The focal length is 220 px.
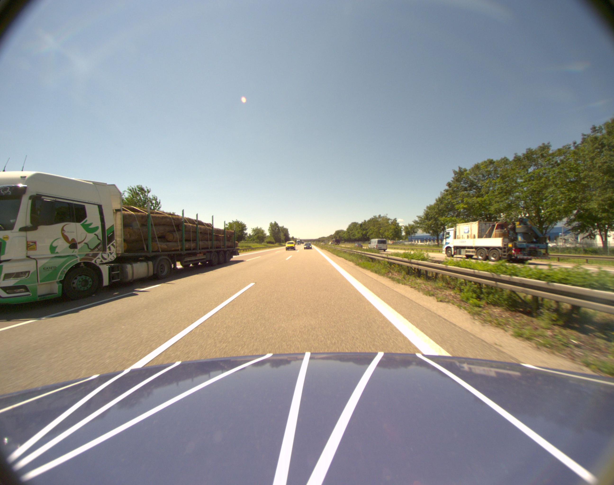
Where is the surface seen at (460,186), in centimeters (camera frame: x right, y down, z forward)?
(3495, -1345, 4949)

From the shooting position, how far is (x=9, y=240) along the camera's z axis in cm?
546

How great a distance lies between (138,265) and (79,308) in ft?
10.4

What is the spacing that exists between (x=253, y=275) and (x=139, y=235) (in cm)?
518

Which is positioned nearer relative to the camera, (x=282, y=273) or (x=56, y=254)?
(x=56, y=254)

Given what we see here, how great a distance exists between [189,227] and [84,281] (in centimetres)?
633

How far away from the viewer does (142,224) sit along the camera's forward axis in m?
9.70

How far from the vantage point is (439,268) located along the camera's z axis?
7.19 meters

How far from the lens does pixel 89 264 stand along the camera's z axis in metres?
6.85

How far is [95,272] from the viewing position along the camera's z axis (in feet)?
23.3

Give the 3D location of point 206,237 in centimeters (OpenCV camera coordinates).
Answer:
(-717, -51, 1515)

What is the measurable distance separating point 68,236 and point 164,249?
4.22 m

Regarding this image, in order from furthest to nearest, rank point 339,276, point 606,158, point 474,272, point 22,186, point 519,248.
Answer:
1. point 606,158
2. point 519,248
3. point 339,276
4. point 22,186
5. point 474,272

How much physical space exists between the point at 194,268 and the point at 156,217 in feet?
17.8

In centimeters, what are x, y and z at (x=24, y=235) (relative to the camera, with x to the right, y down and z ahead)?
(-711, -23, 542)

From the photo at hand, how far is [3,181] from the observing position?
595 cm

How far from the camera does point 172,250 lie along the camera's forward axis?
1111 centimetres

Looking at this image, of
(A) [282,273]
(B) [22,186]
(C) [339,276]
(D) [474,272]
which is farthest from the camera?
(A) [282,273]

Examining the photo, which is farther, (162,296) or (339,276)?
(339,276)

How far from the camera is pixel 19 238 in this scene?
18.0ft

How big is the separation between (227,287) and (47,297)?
466 centimetres

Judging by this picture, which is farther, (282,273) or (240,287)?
(282,273)

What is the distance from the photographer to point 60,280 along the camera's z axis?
6.07 metres
